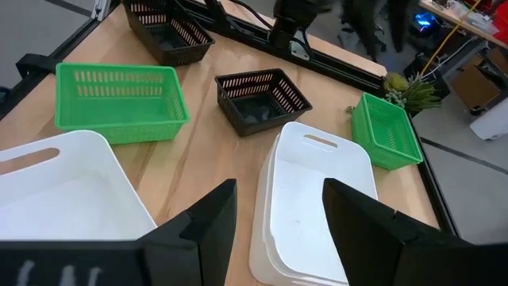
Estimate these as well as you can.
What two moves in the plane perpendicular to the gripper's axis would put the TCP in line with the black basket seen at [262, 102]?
You'd move 0.1in to the right and 1.7in down.
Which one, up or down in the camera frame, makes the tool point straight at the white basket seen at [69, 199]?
I'd say down.
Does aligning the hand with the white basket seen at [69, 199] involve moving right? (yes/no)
No
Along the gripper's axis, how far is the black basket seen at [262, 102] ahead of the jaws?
16.0in.
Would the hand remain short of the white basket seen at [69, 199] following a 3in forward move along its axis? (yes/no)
Yes
